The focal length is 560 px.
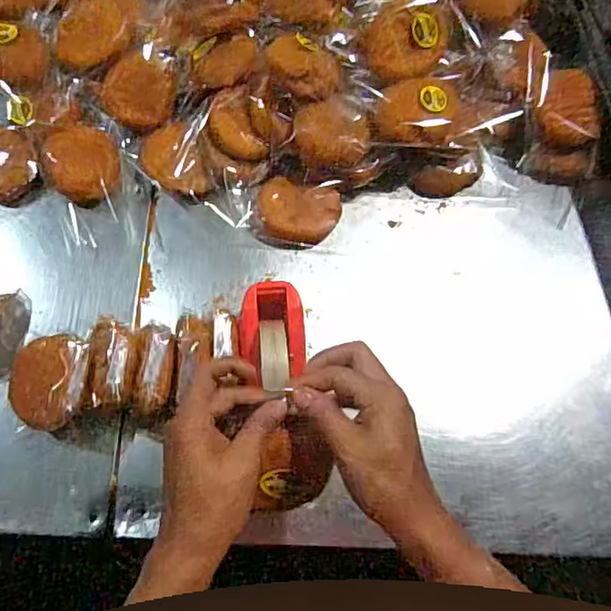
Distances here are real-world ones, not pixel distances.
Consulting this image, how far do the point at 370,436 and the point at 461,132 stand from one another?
0.472 metres

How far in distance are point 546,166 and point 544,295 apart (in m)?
0.175

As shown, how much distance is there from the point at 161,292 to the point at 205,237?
89mm

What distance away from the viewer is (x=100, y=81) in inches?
27.36

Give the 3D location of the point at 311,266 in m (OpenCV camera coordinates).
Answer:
(0.006, -0.050, 0.698)

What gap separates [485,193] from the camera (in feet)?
2.504

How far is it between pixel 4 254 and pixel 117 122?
0.721 feet

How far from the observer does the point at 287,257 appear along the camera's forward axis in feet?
2.290

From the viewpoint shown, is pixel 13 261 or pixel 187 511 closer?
pixel 187 511

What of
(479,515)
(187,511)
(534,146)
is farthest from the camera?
(534,146)

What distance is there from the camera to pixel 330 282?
2.293ft

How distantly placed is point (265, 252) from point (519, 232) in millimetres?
335

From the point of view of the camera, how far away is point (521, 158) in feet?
2.439

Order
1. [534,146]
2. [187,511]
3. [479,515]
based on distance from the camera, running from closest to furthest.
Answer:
[187,511]
[479,515]
[534,146]

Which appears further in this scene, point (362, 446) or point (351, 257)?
point (351, 257)

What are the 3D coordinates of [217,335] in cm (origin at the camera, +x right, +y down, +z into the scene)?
(-9.1, 2.9, 57.8)

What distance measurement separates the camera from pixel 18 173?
0.693 metres

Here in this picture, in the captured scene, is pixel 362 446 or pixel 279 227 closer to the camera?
pixel 362 446

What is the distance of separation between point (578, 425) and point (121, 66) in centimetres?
69.8

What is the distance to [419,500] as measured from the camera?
391mm

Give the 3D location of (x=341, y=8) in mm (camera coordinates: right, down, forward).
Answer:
(47, -381, 684)

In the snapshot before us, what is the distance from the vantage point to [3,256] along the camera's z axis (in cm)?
67.3

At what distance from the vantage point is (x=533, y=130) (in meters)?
0.727
